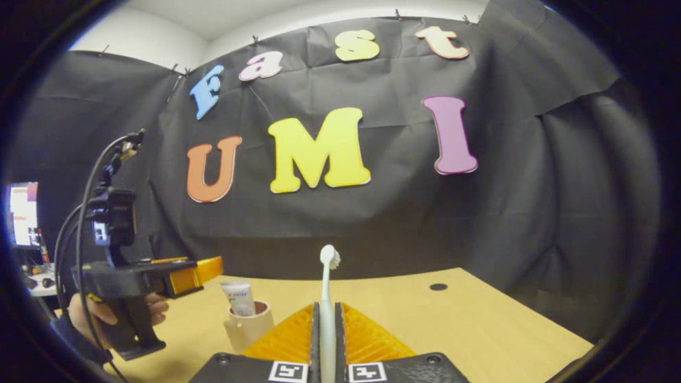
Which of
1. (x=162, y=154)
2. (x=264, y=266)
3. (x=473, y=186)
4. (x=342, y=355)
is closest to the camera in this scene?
(x=342, y=355)

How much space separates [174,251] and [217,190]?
0.46m

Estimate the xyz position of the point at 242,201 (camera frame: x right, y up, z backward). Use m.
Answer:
(-0.384, -0.041, -0.801)

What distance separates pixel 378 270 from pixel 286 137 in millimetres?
654

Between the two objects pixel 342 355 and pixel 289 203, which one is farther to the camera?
pixel 289 203

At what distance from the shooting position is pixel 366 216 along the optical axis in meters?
0.70

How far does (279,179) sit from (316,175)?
140 mm

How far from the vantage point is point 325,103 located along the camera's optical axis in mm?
813

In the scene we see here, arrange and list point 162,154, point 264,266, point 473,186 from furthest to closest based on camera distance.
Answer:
point 162,154 > point 264,266 > point 473,186

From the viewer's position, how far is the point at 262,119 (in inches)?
33.94

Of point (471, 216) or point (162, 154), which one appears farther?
point (162, 154)

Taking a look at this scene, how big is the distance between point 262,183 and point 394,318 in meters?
0.68

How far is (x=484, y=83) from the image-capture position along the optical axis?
2.016ft

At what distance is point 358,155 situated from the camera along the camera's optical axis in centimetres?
74.2

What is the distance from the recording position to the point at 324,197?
74.6cm

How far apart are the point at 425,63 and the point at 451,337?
1.04m

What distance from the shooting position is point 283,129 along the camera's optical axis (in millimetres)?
821

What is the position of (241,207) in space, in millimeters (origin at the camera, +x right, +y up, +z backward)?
(-385, -65, -797)

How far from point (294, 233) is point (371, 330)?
68.1cm

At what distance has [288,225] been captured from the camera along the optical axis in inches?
29.36

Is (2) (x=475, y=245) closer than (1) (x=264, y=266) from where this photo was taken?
Yes

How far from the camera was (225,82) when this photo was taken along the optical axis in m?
0.98

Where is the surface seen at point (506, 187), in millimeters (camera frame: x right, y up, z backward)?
(555, 28, -582)
